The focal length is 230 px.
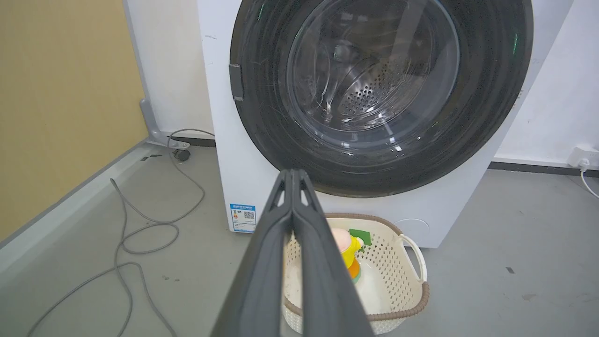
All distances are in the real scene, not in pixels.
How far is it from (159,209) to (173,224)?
3.99 inches

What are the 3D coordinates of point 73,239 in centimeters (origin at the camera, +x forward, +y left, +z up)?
(66.6, 68.3, -23.3)

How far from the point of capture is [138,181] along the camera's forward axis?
0.912 m

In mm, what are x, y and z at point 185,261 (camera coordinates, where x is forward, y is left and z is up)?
(627, 312, -272)

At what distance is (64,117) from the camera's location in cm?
68.1

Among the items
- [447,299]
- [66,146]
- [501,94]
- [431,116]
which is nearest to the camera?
[501,94]

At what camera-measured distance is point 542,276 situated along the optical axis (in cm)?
61.1

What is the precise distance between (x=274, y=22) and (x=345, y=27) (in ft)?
0.423

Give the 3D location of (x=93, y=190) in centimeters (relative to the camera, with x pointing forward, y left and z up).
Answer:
(81.8, 75.1, -10.2)

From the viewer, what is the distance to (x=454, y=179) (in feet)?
1.700

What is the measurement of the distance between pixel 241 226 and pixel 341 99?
44.2cm

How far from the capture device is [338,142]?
51.8cm

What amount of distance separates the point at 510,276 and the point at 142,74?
1495 millimetres

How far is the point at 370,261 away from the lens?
61.4 cm

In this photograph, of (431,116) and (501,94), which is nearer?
(501,94)

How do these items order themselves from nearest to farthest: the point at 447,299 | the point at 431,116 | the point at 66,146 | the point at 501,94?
1. the point at 501,94
2. the point at 431,116
3. the point at 447,299
4. the point at 66,146

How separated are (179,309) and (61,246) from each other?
453mm

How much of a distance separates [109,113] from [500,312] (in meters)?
1.364

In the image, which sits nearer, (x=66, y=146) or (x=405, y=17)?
(x=405, y=17)

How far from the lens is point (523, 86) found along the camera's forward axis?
1.296 ft

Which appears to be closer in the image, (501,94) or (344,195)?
(501,94)

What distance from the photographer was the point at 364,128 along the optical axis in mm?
510

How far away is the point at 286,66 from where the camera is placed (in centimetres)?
42.4
